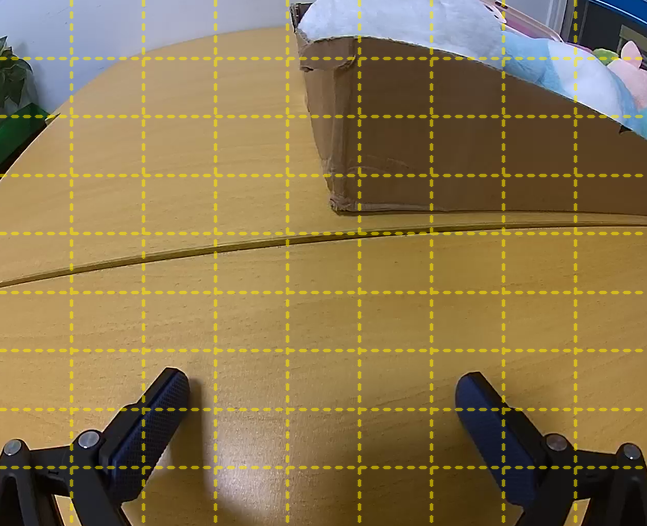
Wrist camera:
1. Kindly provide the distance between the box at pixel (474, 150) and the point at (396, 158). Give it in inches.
Around 1.6 in
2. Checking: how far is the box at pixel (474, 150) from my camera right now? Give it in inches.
Around 5.2 in
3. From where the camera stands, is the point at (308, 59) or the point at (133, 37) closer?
The point at (308, 59)
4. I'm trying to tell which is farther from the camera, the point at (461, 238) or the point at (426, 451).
The point at (461, 238)
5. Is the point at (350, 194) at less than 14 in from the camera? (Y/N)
Y
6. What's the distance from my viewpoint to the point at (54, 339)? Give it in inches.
Around 4.5 in
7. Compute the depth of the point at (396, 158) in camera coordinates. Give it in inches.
Around 5.3 in
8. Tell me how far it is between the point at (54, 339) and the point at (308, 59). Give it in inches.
Around 6.8 in
